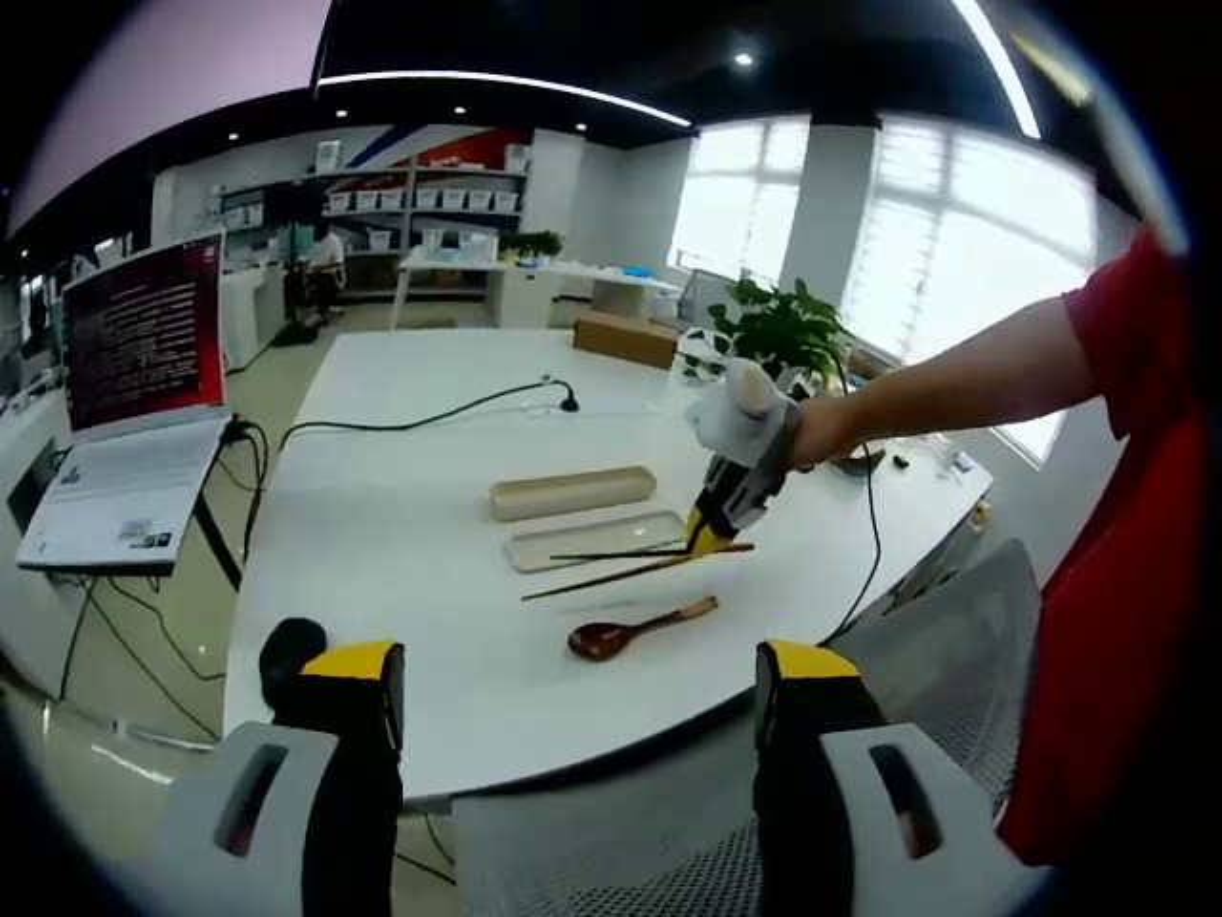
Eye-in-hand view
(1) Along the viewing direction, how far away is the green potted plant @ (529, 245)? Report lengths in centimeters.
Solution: 334.2
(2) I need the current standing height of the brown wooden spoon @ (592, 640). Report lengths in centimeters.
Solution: 1.7
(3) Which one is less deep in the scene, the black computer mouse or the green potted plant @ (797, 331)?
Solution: black computer mouse
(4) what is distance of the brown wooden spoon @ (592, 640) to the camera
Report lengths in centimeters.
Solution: 35.4
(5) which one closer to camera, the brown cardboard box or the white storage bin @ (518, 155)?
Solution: brown cardboard box
